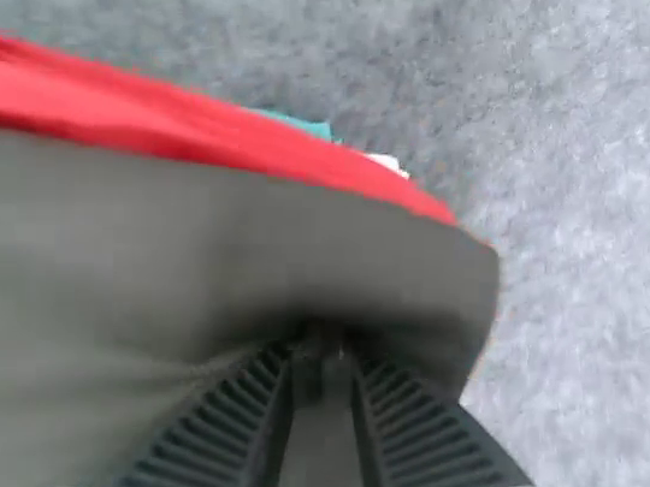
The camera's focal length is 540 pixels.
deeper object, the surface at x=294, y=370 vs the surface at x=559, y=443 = the surface at x=559, y=443
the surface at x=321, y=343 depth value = 12.5 cm
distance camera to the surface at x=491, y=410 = 21.0 cm
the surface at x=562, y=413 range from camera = 21.2 cm
